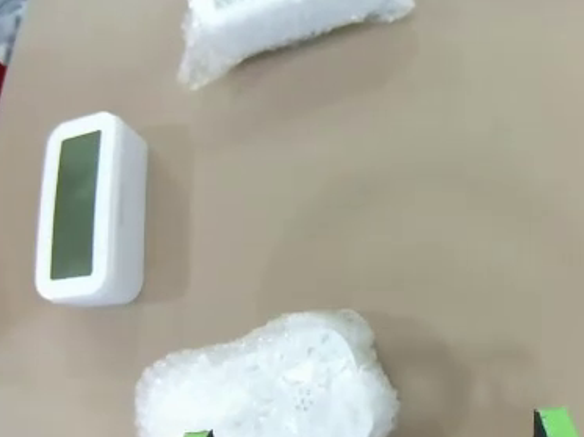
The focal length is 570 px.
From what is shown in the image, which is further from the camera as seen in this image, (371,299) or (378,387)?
(371,299)

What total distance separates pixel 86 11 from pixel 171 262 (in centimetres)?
28.4

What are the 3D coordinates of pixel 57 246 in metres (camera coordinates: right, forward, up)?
(-0.172, 0.393, -0.017)

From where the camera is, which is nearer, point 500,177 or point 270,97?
point 500,177

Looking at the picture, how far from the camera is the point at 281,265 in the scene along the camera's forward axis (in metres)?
0.385

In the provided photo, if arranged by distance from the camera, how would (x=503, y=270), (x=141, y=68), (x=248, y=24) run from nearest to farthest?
(x=503, y=270)
(x=248, y=24)
(x=141, y=68)

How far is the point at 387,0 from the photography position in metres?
0.385

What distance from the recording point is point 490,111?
0.366 meters

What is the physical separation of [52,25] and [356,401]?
0.474 m

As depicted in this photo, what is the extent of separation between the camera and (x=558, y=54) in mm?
361

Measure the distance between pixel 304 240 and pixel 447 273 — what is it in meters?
0.098

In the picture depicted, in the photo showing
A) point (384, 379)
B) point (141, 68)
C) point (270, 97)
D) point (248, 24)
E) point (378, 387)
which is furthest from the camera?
point (141, 68)

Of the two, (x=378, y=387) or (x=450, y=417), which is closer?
(x=378, y=387)

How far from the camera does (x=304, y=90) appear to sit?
414 mm

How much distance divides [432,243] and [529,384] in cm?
10.9

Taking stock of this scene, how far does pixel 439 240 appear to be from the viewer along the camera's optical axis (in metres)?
0.355

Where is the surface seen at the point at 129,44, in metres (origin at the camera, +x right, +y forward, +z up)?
(-0.148, 0.484, 0.156)

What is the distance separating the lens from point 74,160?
40.9 cm

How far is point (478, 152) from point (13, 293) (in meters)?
0.396

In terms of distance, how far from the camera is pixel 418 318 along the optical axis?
0.346 m

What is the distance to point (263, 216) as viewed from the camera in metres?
0.398

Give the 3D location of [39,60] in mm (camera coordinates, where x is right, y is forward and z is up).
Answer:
(-255, 522, 161)

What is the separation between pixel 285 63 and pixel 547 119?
0.196 m
